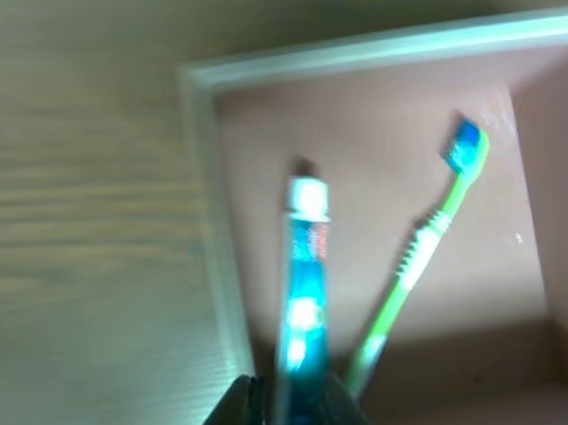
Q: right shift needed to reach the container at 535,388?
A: yes
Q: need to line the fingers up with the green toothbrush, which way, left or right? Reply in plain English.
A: Right, no doubt.
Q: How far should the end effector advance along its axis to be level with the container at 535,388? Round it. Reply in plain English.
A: Close to 5 in.
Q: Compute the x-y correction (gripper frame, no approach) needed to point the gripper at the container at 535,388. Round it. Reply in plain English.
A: Shift 6 in to the right and 5 in down.
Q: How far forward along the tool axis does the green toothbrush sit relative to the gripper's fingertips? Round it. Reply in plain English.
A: Something like 8 in.
